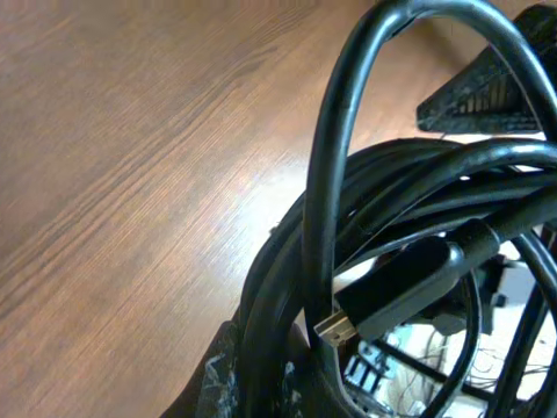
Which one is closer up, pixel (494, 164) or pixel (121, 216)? Pixel (494, 164)
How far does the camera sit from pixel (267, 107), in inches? 20.2 in
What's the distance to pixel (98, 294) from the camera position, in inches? 14.2 in
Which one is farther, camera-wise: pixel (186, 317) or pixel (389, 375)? Pixel (389, 375)
